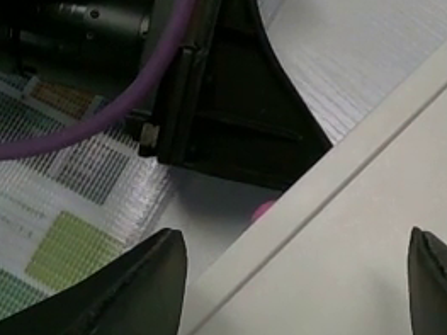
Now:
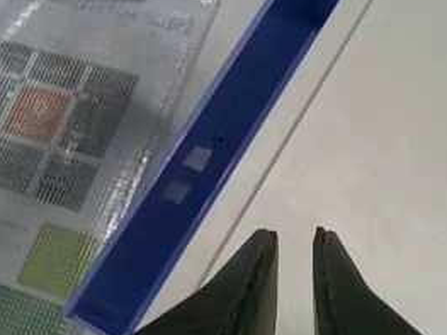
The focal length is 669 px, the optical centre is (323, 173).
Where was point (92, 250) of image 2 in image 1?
[107, 251]
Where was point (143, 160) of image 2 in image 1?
hidden
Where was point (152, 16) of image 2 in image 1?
out of view
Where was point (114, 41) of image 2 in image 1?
hidden
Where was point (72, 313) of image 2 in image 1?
out of view
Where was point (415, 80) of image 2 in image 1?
out of view
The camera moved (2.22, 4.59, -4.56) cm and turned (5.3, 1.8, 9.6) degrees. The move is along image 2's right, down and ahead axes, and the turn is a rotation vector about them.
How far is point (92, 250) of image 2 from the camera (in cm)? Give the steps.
Match in image 1: (107, 251)
Lens distortion: small
Corrected for the turn = (107, 251) rotated by (-5.3, -1.8, -9.6) degrees = (101, 353)
Disparity in y = 353 - 250 = 103 px
Pixels from centre = 353 - 173 = 180 px
Depth = (focal length * move down - pixels from centre * move ahead) / disparity = (669 * 4.59 - 180 * (-4.56)) / 103 = (3070.71 - (-820.8)) / 103 = 3891.51 / 103 = 37.8 cm
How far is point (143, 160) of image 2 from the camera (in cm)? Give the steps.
Match in image 1: hidden, so can't triangulate
Depth: about 39.5 cm
